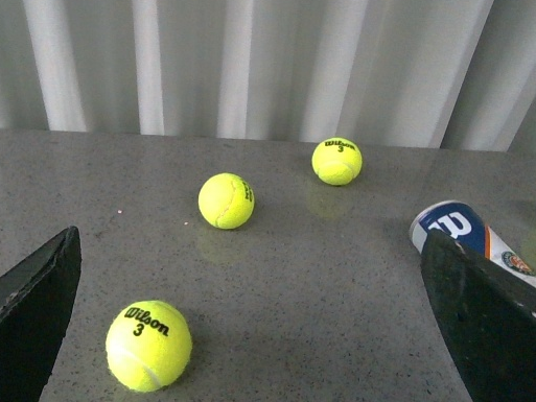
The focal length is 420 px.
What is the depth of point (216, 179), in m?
0.498
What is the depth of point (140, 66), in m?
0.659
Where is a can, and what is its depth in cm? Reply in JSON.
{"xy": [452, 216], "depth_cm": 41.7}
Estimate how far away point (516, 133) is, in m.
0.725
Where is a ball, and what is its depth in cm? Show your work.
Pixel: (148, 341)
Edge pixels: (107, 352), (191, 339)
Span in the image = √((191 - 107)² + (352 - 339)²) = 85 px
Physical span ≈ 6.5 cm
Distance from the camera = focal length × physical span / span in the image = 420 × 6.5 / 85 = 32.1 cm
